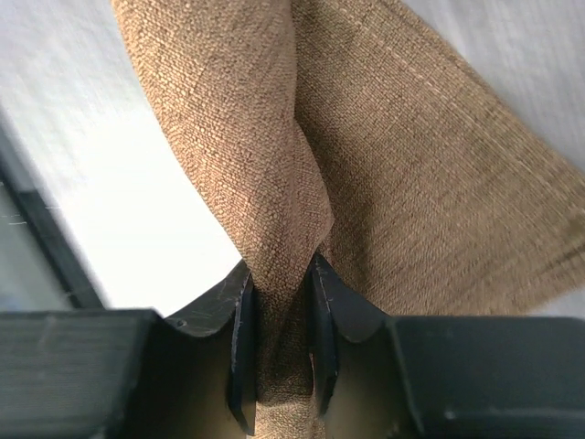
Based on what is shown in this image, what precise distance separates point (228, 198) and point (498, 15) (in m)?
0.096

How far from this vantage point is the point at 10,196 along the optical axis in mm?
229

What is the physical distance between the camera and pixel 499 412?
29 mm

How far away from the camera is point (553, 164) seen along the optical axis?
0.362ft

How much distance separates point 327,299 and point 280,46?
0.249 feet

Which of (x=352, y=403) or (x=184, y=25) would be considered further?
(x=184, y=25)

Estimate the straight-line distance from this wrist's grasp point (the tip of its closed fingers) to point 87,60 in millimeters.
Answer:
136

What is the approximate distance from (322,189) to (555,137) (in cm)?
7.4

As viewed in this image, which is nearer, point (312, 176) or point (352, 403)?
point (352, 403)

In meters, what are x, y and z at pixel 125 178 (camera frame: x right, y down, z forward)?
(-0.087, -0.021, 0.184)

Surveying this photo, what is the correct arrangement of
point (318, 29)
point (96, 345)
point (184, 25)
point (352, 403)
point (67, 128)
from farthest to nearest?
point (67, 128) → point (318, 29) → point (184, 25) → point (352, 403) → point (96, 345)

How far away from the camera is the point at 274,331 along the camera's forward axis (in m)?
0.109

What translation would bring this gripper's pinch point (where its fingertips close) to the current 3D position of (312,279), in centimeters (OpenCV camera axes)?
(0.8, 0.1, -3.8)

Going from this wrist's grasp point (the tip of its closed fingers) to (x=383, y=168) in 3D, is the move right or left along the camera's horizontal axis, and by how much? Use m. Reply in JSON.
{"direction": "right", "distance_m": 0.035}

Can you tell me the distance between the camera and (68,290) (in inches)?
9.42

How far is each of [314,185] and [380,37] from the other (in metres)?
0.053

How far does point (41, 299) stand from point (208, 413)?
252 mm

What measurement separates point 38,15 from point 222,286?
6.71 inches

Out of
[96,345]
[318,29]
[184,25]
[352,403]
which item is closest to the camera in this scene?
[96,345]

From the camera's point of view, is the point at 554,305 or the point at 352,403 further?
the point at 554,305

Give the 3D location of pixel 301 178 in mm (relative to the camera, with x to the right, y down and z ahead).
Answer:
(2, -13, 119)

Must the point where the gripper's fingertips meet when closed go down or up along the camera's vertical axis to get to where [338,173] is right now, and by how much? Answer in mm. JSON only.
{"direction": "up", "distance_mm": 35}

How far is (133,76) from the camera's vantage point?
0.531 ft

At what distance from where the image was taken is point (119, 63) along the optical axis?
0.163 meters

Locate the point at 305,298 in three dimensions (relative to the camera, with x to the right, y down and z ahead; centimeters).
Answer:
(0.4, 2.5, 11.4)

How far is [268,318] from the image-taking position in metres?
0.108

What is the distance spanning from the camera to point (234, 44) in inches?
4.01
